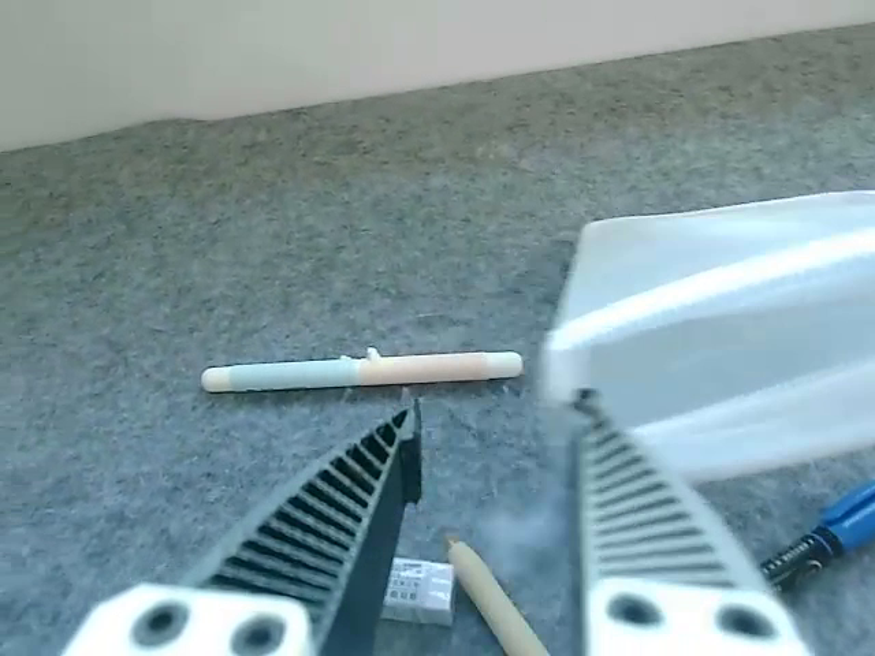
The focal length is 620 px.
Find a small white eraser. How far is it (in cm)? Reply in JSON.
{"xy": [417, 586], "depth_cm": 20.1}
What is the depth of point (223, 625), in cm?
7.2
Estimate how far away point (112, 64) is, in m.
0.417
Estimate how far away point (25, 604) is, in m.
0.220
